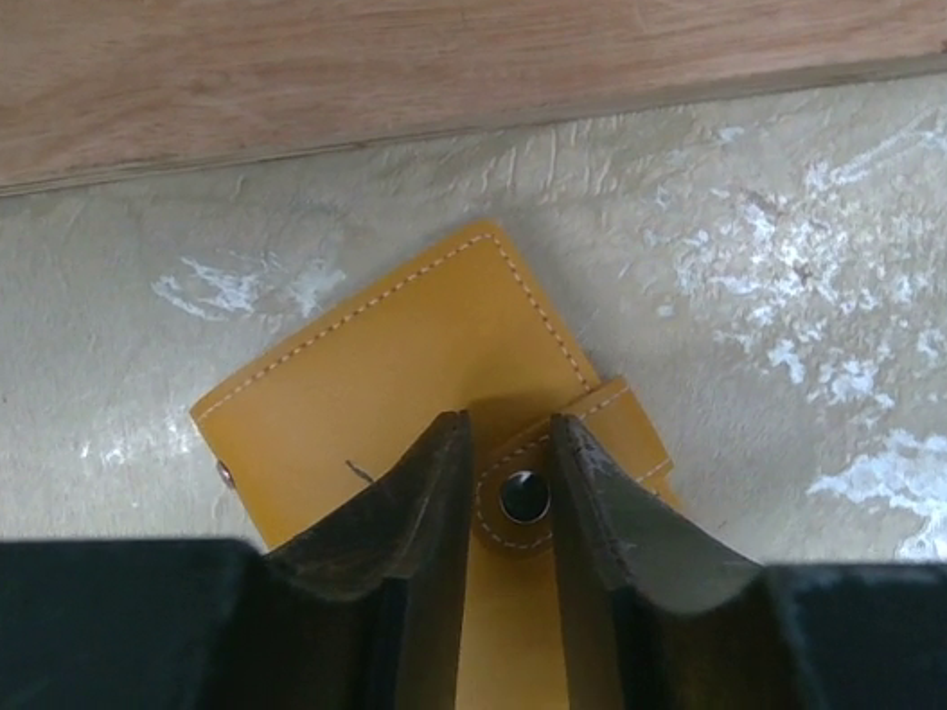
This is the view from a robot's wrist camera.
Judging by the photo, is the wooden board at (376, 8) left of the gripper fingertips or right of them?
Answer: left
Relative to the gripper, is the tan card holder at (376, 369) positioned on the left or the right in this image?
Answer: left
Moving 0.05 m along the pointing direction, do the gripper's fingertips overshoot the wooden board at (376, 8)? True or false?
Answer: False
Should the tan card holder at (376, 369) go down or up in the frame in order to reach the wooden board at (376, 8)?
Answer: up
